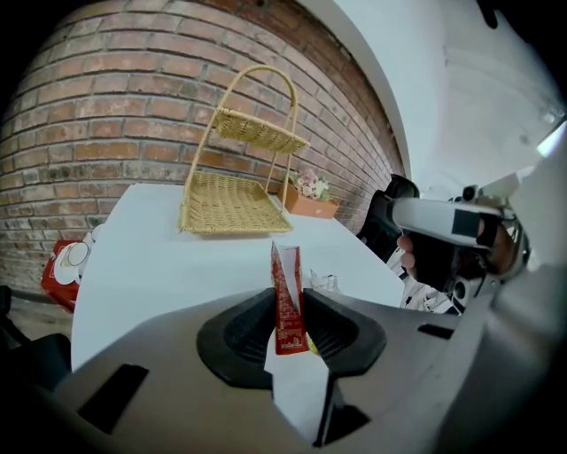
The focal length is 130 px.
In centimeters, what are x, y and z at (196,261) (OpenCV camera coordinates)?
(-14.9, 6.0, 19.4)

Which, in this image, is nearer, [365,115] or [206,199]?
[206,199]

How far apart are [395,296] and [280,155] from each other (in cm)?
62.9

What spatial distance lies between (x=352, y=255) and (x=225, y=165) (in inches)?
20.31

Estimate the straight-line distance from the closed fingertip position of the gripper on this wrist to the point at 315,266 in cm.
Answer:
21.2

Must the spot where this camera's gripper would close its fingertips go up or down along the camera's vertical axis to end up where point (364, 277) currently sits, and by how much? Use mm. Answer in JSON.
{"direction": "down", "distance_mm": 99}

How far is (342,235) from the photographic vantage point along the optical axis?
52.2 centimetres

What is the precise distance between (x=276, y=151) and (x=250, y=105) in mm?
248

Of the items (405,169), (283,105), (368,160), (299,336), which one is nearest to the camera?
(299,336)

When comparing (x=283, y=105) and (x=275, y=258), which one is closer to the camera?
(x=275, y=258)

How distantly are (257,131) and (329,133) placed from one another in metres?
0.494

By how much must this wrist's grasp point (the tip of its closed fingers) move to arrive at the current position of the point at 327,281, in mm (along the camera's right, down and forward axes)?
(70, 53, 124)

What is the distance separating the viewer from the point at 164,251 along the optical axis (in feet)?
0.579

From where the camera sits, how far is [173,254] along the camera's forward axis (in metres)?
0.182

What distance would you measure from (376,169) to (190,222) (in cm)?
126.4

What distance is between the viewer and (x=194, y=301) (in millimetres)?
145

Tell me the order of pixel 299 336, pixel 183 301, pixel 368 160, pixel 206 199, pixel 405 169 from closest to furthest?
pixel 299 336 < pixel 183 301 < pixel 206 199 < pixel 368 160 < pixel 405 169

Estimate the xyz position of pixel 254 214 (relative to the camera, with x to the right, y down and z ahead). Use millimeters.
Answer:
(-82, -29, 345)

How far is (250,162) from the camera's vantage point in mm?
432

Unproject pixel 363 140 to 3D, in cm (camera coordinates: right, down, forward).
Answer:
(46.0, -50.1, 64.4)

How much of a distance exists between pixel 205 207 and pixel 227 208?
2.10 inches

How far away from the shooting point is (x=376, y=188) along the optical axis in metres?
1.138

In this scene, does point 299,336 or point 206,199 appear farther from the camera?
point 206,199

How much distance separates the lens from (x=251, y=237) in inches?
11.84

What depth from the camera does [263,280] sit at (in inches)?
8.71

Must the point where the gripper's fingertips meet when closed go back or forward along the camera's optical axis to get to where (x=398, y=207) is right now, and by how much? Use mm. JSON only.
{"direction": "back", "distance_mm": 24}

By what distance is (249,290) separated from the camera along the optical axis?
19.6cm
